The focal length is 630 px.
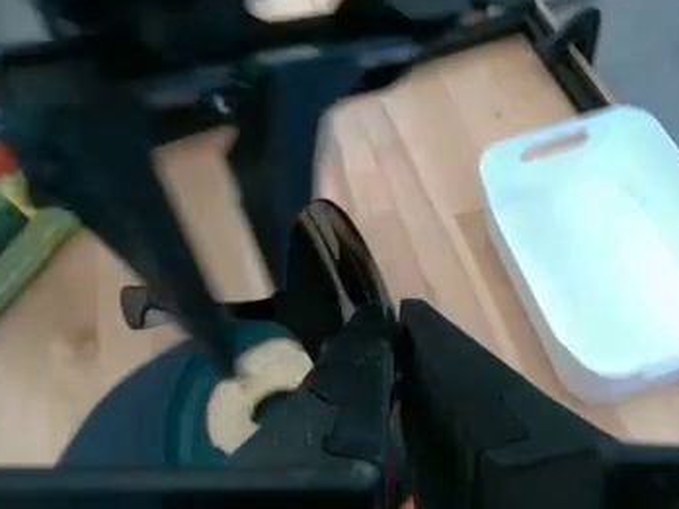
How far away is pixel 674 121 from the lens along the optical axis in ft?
5.163

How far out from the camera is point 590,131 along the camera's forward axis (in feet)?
1.644

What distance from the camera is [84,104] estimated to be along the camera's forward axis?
5.63 inches

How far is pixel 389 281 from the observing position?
54.0 cm

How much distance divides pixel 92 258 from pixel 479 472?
0.595 m

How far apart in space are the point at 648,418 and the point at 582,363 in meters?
0.094

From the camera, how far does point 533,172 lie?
0.522m

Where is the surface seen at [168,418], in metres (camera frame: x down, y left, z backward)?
(0.125, 0.130, -0.481)

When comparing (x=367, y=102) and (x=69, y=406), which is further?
(x=367, y=102)

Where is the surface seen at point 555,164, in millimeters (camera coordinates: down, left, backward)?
(-74, -175, -520)

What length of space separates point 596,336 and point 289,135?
0.383m

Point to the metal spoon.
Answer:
(332,256)

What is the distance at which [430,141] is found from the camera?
609 mm

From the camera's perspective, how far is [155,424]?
0.501 meters

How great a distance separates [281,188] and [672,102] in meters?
1.710

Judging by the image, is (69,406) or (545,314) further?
(69,406)

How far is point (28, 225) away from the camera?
1.873ft

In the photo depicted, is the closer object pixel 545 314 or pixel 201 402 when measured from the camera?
pixel 545 314
